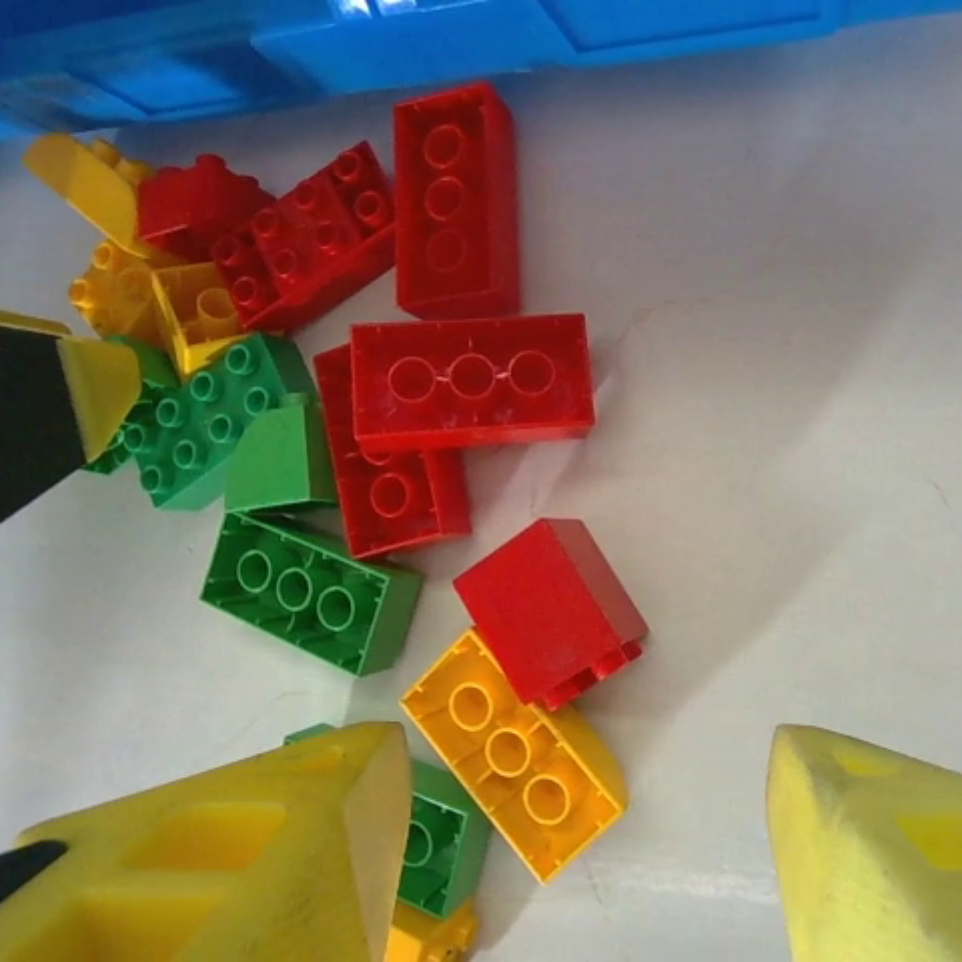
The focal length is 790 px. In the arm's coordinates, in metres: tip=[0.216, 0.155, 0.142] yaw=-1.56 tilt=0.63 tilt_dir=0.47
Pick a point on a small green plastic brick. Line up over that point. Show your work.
Small green plastic brick: at (291, 582)
Spot straight below the gripper: (733, 642)
Offset right in the image ≈ -0.132 m
Offset up in the image ≈ 0.014 m
Image right, in the arm's axes = (cos(yaw), sin(yaw)) = (cos(-1.56), sin(-1.56)) = (0.011, -1.000)
Image up, in the arm's axes = (-sin(yaw), cos(yaw)) = (1.000, 0.011)
Move = offset right * image right + offset up * image up = -0.132 * (0.011, -1.000) + 0.014 * (1.000, 0.011) = (0.013, 0.132) m
New position = tip + move = (0.216, 0.155) + (0.013, 0.132) = (0.229, 0.287) m
Distance to move = sqrt(0.013^2 + 0.132^2) = 0.133 m
Lined up to begin with (within 0.02 m)? 0.133 >= 0.02, so no
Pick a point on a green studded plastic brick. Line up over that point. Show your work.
Green studded plastic brick: at (203, 419)
Spot straight below the gripper: (733, 642)
Offset right in the image ≈ -0.167 m
Offset up in the image ≈ 0.067 m
Image right, in the arm's axes = (cos(yaw), sin(yaw)) = (cos(-1.56), sin(-1.56)) = (0.011, -1.000)
Image up, in the arm's axes = (-sin(yaw), cos(yaw)) = (1.000, 0.011)
Move = offset right * image right + offset up * image up = -0.167 * (0.011, -1.000) + 0.067 * (1.000, 0.011) = (0.065, 0.168) m
New position = tip + move = (0.216, 0.155) + (0.065, 0.168) = (0.281, 0.323) m
Distance to move = sqrt(0.065^2 + 0.168^2) = 0.180 m
Lined up to begin with (within 0.02 m)? 0.180 >= 0.02, so no
